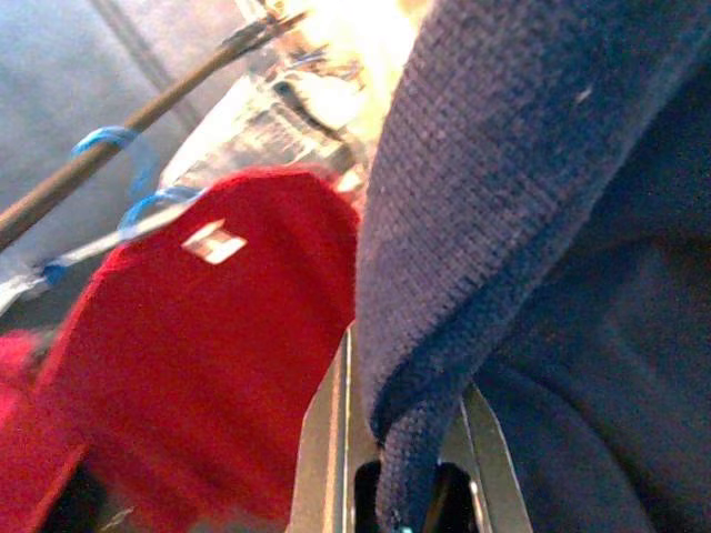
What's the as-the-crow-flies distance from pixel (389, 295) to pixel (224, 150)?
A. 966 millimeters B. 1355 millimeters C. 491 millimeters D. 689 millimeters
D
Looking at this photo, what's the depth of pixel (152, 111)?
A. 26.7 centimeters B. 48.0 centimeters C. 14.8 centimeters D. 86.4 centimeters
B
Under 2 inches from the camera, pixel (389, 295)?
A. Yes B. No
B
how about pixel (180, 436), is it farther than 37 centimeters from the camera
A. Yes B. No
A
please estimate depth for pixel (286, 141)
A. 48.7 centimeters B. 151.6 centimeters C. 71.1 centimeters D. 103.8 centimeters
C
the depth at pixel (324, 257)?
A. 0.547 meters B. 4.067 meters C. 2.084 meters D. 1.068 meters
A
